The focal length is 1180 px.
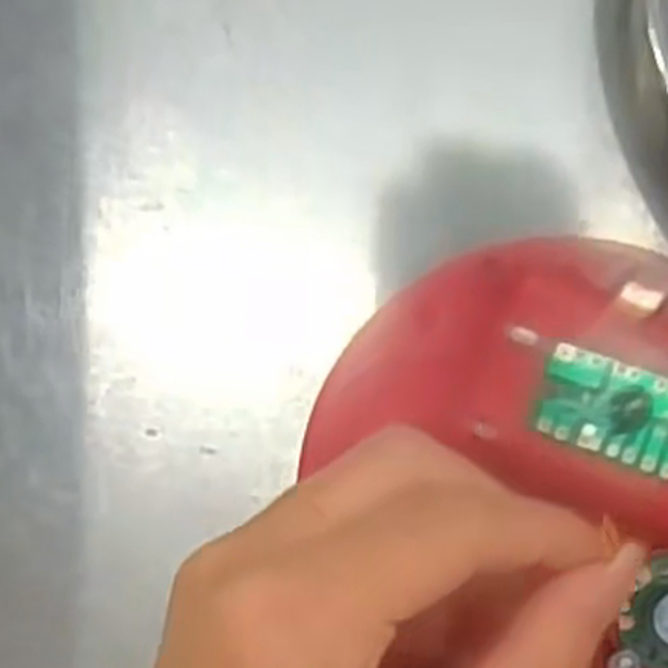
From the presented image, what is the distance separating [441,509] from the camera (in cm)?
23.1

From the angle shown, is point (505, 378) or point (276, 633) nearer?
point (276, 633)

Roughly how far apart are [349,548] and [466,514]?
0.027m

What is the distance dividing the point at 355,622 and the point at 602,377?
9.0 centimetres

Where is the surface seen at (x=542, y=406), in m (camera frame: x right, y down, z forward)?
(0.048, 0.017, 0.268)

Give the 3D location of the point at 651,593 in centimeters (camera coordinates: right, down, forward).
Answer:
(7.6, 6.2, 27.8)

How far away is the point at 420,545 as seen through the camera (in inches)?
8.81

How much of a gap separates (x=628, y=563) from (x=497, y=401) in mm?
49

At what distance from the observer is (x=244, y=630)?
20.7 centimetres

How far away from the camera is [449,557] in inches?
8.86

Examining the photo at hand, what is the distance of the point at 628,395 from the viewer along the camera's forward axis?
0.268 meters

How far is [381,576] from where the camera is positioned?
0.711 ft

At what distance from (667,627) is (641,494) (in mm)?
35

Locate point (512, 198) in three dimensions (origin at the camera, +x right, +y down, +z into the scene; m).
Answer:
(0.078, -0.059, 0.520)

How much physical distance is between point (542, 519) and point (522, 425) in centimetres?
3.6

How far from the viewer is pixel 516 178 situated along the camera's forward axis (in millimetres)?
518

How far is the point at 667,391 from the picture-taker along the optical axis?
26.7cm

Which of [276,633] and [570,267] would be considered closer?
[276,633]

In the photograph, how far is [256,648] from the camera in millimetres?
206

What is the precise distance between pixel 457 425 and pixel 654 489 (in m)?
0.047
